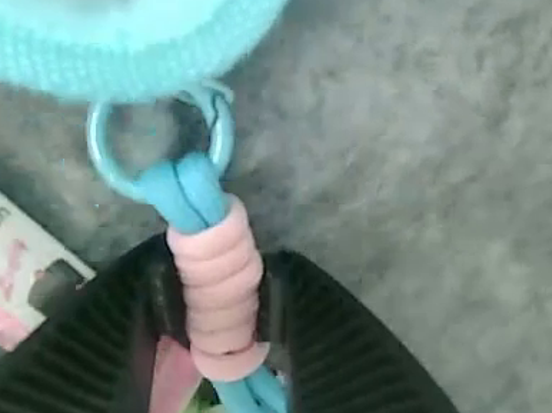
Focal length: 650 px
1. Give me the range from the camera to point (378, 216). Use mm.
137 mm
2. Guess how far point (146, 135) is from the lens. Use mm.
126 mm
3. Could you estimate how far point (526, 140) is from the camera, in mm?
130 mm
